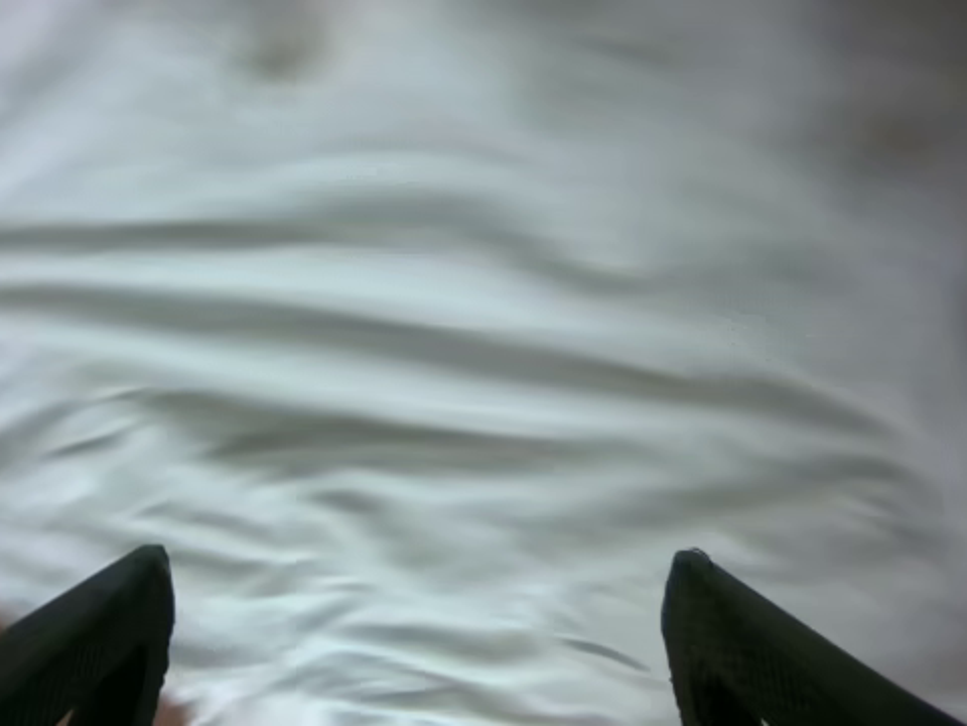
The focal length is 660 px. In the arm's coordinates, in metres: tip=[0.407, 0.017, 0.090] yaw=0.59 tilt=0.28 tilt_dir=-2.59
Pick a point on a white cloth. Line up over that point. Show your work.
White cloth: pixel (436, 303)
Where the gripper would land: (520, 345)
Offset right in the image ≈ -0.025 m
Offset up in the image ≈ 0.009 m
Image right, in the arm's axes = (cos(yaw), sin(yaw)) = (cos(0.59), sin(0.59)) = (0.831, 0.556)
Image up, in the arm's axes = (-sin(yaw), cos(yaw)) = (-0.556, 0.831)
Move = offset right × image right + offset up × image up = -0.025 × (0.831, 0.556) + 0.009 × (-0.556, 0.831) = (-0.026, -0.006) m
New position = tip + move = (0.407, 0.017) + (-0.026, -0.006) = (0.381, 0.011) m
Distance to move = √((-0.026)² + (-0.006)²) = 0.027 m
Lined up already (within 0.02 m)? 0.027 ≥ 0.02, so no
